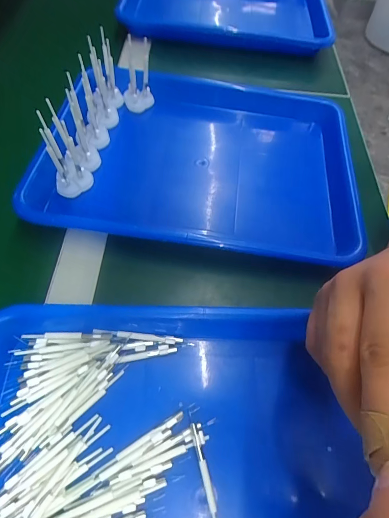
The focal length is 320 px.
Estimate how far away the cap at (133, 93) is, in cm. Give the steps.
Edges: (130, 34), (130, 111)
True span ~ 9.2 cm
Span in the image = 111 - 34 = 77 px
Depth = focal length * true span / span in the image = 320 * 9.2 / 77 = 38.2 cm
